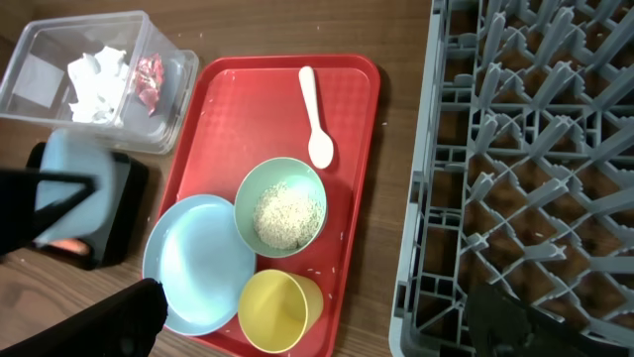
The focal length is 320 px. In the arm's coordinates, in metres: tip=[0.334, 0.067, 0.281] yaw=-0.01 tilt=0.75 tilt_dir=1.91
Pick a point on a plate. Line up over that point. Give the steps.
Plate: pixel (199, 258)
Going straight down, the gripper lands at: (394, 274)
Offset right in the picture ≈ -0.263 m
Offset up in the picture ≈ 0.019 m
Picture right, in the arm's axes = (cos(yaw), sin(yaw)) = (cos(-0.01), sin(-0.01)) = (1.000, -0.010)
Picture up, in the arm's axes = (-sin(yaw), cos(yaw)) = (0.010, 1.000)
Move = offset right × picture right + offset up × picture up = -0.263 × (1.000, -0.010) + 0.019 × (0.010, 1.000) = (-0.263, 0.022) m
New position = tip + move = (0.334, 0.067) + (-0.263, 0.022) = (0.071, 0.089) m
Distance to move = √((-0.263)² + 0.022²) = 0.264 m
Already lined up (within 0.02 m)? 0.264 ≥ 0.02, so no
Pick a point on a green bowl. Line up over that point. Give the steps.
Green bowl: pixel (278, 170)
Going straight down, the gripper lands at: (394, 274)
Offset right in the picture ≈ -0.131 m
Offset up in the picture ≈ 0.126 m
Picture right, in the arm's axes = (cos(yaw), sin(yaw)) = (cos(-0.01), sin(-0.01)) = (1.000, -0.010)
Picture up, in the arm's axes = (-sin(yaw), cos(yaw)) = (0.010, 1.000)
Move = offset right × picture right + offset up × picture up = -0.131 × (1.000, -0.010) + 0.126 × (0.010, 1.000) = (-0.130, 0.127) m
New position = tip + move = (0.334, 0.067) + (-0.130, 0.127) = (0.204, 0.194) m
Distance to move = √((-0.130)² + 0.127²) = 0.182 m
Already lined up (within 0.02 m)? 0.182 ≥ 0.02, so no
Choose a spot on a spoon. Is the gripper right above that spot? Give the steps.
Spoon: pixel (320, 143)
Going straight down, the gripper lands at: (394, 274)
Offset right in the picture ≈ -0.083 m
Offset up in the picture ≈ 0.164 m
Picture right, in the arm's axes = (cos(yaw), sin(yaw)) = (cos(-0.01), sin(-0.01)) = (1.000, -0.010)
Picture up, in the arm's axes = (-sin(yaw), cos(yaw)) = (0.010, 1.000)
Move = offset right × picture right + offset up × picture up = -0.083 × (1.000, -0.010) + 0.164 × (0.010, 1.000) = (-0.081, 0.165) m
New position = tip + move = (0.334, 0.067) + (-0.081, 0.165) = (0.253, 0.232) m
Distance to move = √((-0.081)² + 0.165²) = 0.184 m
Lined up (within 0.02 m)? 0.184 ≥ 0.02, so no
